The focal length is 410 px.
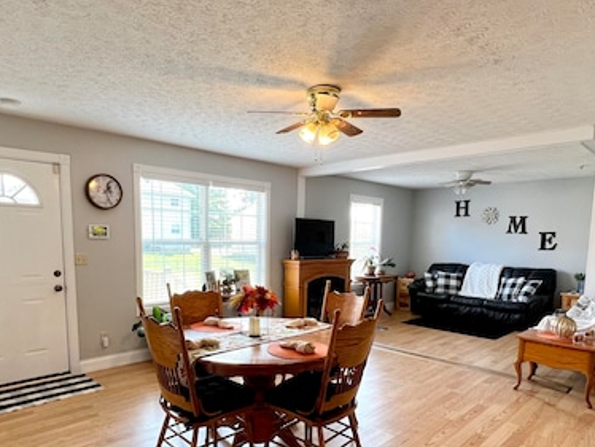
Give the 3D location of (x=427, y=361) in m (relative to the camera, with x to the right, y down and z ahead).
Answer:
(1.44, 1.57, 4.47)

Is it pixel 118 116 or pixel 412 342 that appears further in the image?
pixel 412 342

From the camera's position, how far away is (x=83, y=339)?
12.6 feet

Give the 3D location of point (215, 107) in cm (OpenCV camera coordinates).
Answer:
(-63, -85, 330)

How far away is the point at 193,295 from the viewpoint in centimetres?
326

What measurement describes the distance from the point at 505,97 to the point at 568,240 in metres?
4.83

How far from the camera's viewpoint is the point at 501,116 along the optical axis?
139 inches

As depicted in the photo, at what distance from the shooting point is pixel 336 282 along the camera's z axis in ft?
20.2

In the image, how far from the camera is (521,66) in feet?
8.36

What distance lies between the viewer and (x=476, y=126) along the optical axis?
12.6 ft

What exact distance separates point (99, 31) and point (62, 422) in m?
2.55

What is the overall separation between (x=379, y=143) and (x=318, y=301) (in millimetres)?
2502

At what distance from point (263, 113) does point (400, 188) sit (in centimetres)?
527

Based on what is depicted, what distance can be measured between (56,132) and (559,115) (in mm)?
4225

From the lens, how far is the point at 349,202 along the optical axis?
6.99 meters

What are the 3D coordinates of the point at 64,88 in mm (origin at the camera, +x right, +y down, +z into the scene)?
(-1575, -877, 2898)

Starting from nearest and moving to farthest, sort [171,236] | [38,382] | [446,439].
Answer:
[446,439] < [38,382] < [171,236]

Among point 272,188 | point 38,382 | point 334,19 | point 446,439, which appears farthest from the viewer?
point 272,188

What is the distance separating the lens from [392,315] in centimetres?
725

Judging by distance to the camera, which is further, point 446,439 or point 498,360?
point 498,360

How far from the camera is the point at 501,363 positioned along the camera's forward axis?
175 inches

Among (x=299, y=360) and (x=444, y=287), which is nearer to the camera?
(x=299, y=360)

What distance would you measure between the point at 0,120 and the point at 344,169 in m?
3.73
